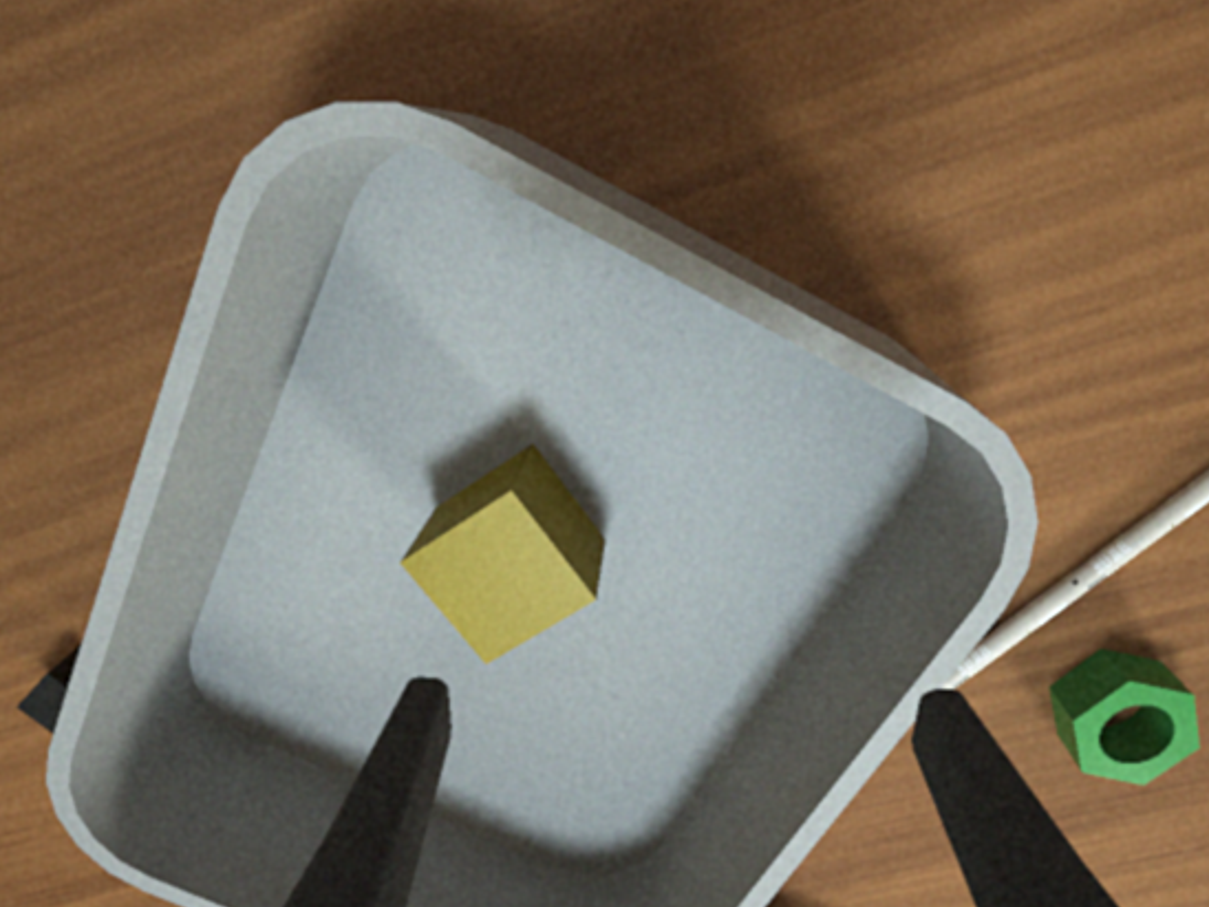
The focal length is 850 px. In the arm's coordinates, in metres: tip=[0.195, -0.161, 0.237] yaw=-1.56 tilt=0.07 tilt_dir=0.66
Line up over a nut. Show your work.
Nut: pixel (1135, 735)
Where the gripper would land: (675, 418)
Error right in the image ≈ 0.169 m
Error up in the image ≈ -0.110 m
Image right, in the arm's axes = (cos(yaw), sin(yaw)) = (cos(-1.56), sin(-1.56)) = (0.011, -1.000)
Image up, in the arm's axes = (-sin(yaw), cos(yaw)) = (1.000, 0.011)
Move = error right × image right + error up × image up = 0.169 × (0.011, -1.000) + (-0.110) × (1.000, 0.011) = (-0.108, -0.170) m
Goal = tip + move = (0.195, -0.161) + (-0.108, -0.170) = (0.087, -0.331) m
Length of the move = √((-0.108)² + (-0.170)²) = 0.201 m
Lined up before moving (within 0.02 m)? 0.201 ≥ 0.02, so no
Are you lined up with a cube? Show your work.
Cube: pixel (508, 555)
Where the gripper would land: (675, 418)
Error right in the image ≈ -0.047 m
Error up in the image ≈ -0.030 m
Image right, in the arm's axes = (cos(yaw), sin(yaw)) = (cos(-1.56), sin(-1.56)) = (0.011, -1.000)
Image up, in the arm's axes = (-sin(yaw), cos(yaw)) = (1.000, 0.011)
Move = error right × image right + error up × image up = -0.047 × (0.011, -1.000) + (-0.030) × (1.000, 0.011) = (-0.031, 0.047) m
Goal = tip + move = (0.195, -0.161) + (-0.031, 0.047) = (0.164, -0.114) m
Length of the move = √((-0.031)² + 0.047²) = 0.056 m
Lined up (within 0.02 m)? 0.056 ≥ 0.02, so no
